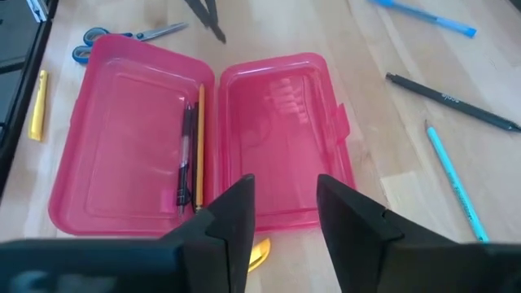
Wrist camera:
**how much further forward from the jaw tips to the dark pen at 186,155
Report lengths in cm.**
19.3cm

**how much further forward from the jaw tips to the yellow pencil at 200,146
Report lengths in cm.**
20.0cm

**How much lateral travel brings the tool tip in line with the dark pen at 186,155? Report lengths in cm.**
left 9.8cm

**How far across, left or right, is the yellow pencil at 200,146 from the jaws? Report lengths in cm.**
left 8.2cm

